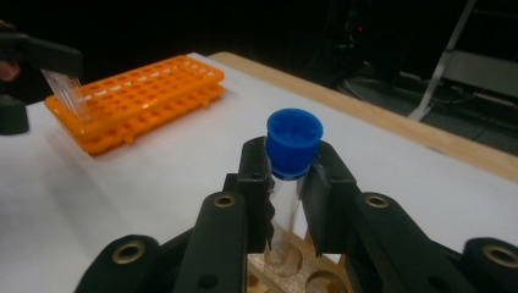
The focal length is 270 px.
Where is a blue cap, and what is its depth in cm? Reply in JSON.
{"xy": [296, 130], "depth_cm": 7.8}
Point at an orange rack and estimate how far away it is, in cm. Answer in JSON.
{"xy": [136, 100], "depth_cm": 37.6}
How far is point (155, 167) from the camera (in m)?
0.337
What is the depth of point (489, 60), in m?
1.314
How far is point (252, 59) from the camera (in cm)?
175.1
